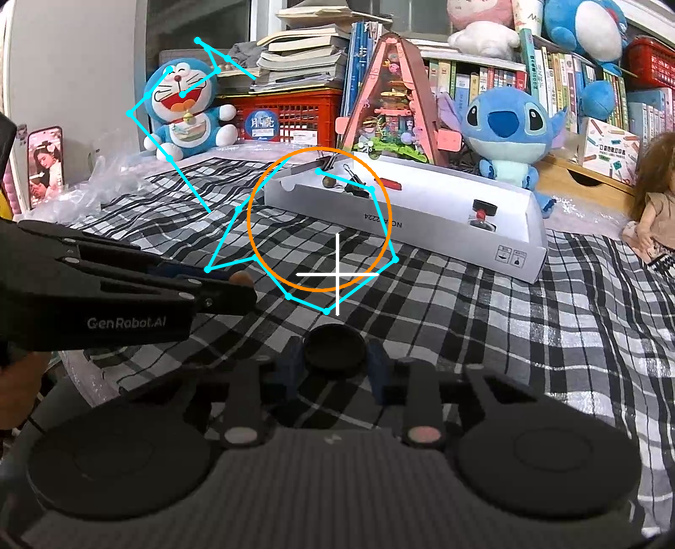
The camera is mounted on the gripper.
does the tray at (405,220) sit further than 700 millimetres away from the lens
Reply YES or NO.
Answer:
NO
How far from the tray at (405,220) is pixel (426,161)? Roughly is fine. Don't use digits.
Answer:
two hundred forty-two millimetres
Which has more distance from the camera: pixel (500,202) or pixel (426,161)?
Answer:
pixel (426,161)
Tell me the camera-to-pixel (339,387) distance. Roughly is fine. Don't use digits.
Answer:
one hundred forty-seven millimetres
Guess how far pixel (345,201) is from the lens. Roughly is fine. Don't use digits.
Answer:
two hundred ninety-seven millimetres
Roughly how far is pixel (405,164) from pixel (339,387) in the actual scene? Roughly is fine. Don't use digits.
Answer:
four hundred four millimetres
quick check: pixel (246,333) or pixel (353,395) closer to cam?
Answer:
pixel (353,395)
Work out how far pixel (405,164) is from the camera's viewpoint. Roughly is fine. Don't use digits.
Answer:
four hundred sixty-six millimetres
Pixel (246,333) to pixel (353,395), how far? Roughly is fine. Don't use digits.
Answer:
seventy-seven millimetres
